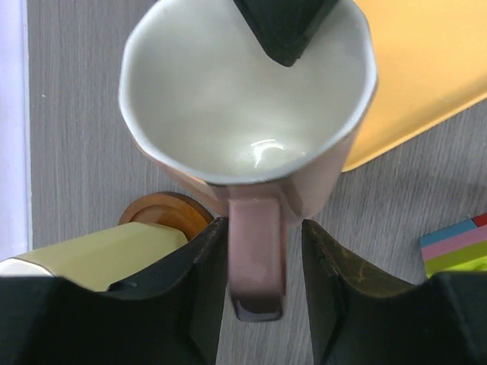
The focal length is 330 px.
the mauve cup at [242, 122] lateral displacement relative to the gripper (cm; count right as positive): -1
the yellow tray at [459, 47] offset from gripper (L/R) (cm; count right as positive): 11
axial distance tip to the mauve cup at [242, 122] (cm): 3
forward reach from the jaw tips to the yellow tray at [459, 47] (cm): 9
